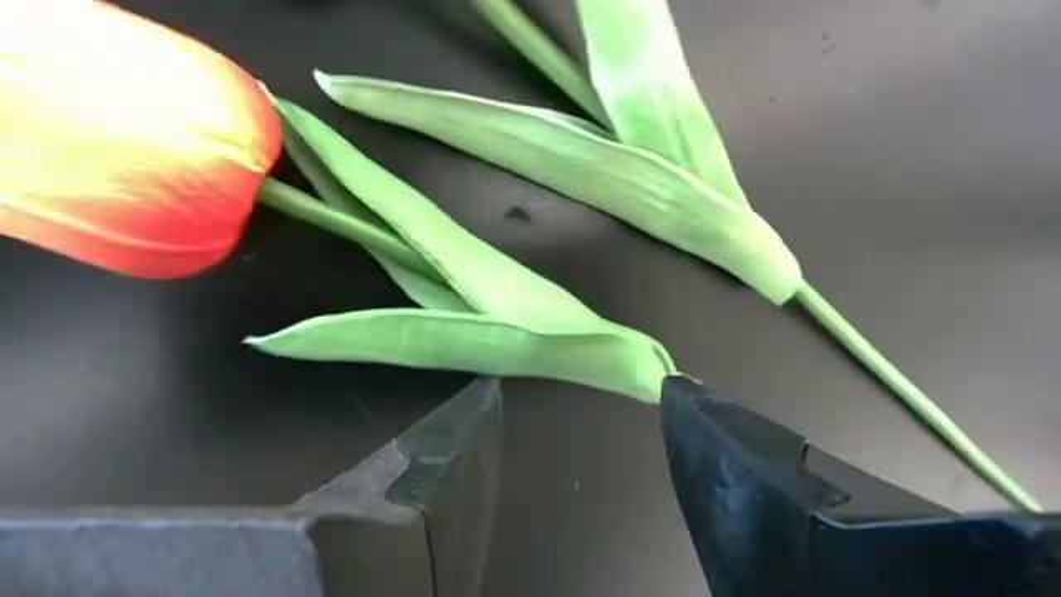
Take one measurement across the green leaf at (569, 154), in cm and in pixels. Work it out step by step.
Physical size ≈ 1.4 cm
Opposite edges: (553, 190), (582, 127)
Size in the image = √((582 - 553)² + (190 - 127)²) = 69 px
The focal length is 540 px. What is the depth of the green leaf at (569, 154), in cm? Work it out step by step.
Depth = focal length × physical size / size in the image = 540 × 1.4 / 69 = 11.0 cm
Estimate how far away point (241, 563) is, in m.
0.04
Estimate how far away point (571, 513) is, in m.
0.14
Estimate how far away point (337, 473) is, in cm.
11.3
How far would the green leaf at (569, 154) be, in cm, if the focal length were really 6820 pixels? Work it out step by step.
Depth = focal length × physical size / size in the image = 6820 × 1.4 / 69 = 138.4 cm
